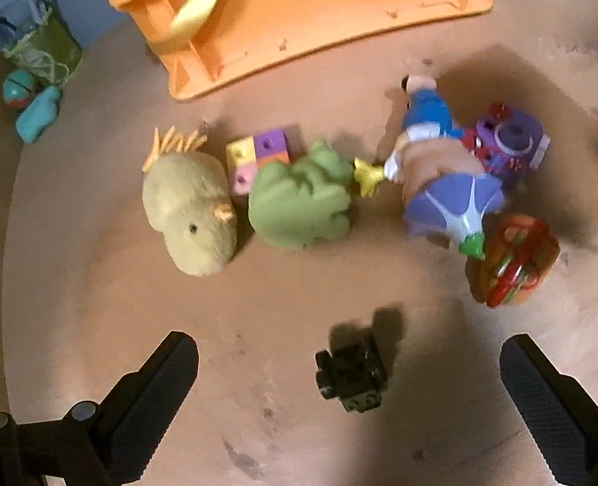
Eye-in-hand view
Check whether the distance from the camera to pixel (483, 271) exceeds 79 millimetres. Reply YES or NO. YES
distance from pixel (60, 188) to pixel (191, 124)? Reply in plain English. Around 157 millimetres, point to point.
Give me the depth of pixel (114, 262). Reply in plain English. The depth is 241 millimetres.
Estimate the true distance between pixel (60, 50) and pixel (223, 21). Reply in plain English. Straight line: 310 millimetres.
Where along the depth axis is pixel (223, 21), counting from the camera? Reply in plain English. That's 234 millimetres.
